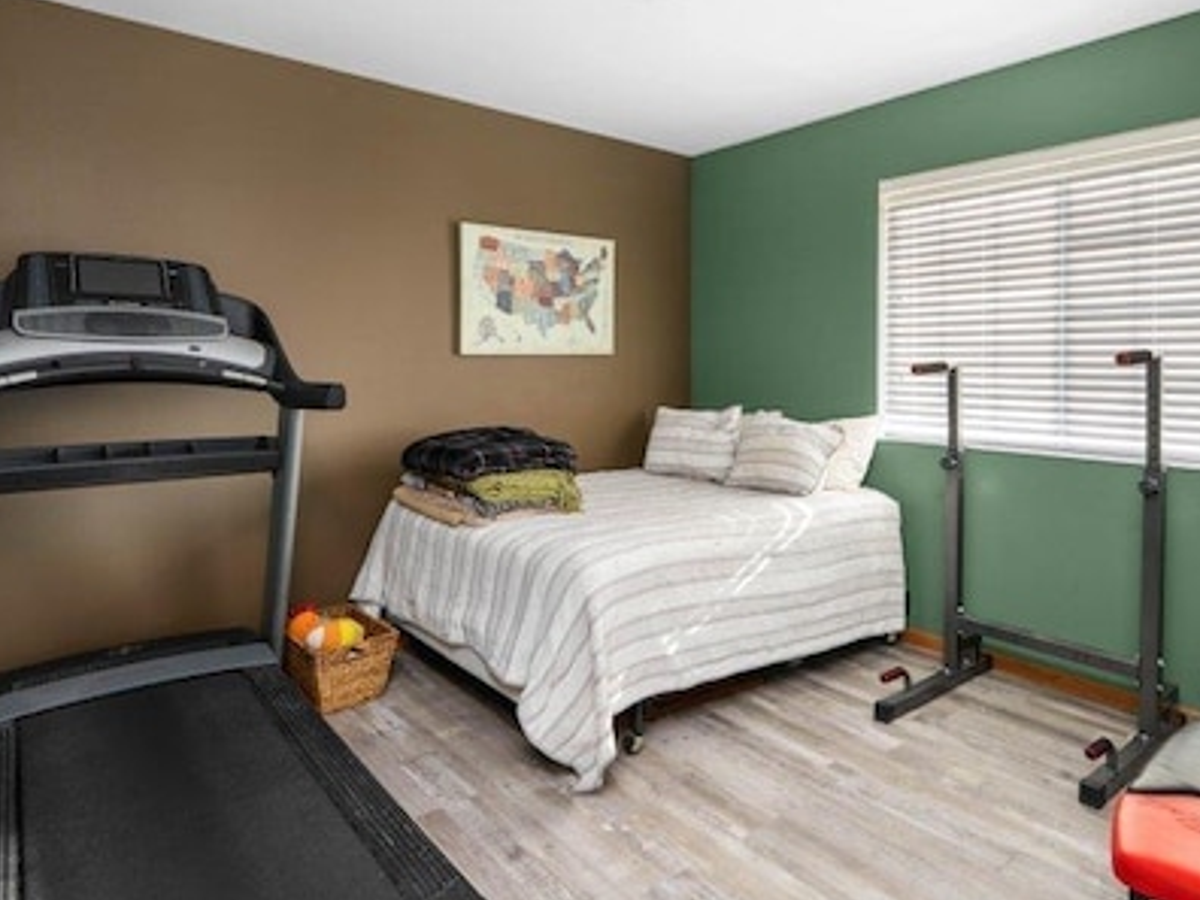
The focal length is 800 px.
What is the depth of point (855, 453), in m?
3.670
